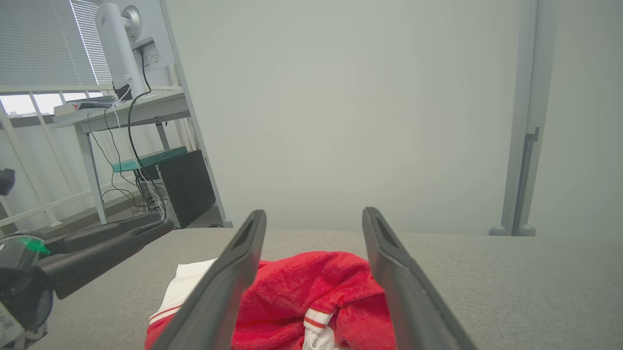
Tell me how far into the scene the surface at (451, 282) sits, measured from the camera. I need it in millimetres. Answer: 307 mm
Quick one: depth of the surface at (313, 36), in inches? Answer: 25.1 in
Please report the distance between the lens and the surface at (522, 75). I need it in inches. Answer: 20.4 in
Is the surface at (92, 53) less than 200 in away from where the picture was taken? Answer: yes
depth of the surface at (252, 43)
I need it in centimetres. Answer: 70.1 cm
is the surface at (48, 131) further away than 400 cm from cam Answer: no
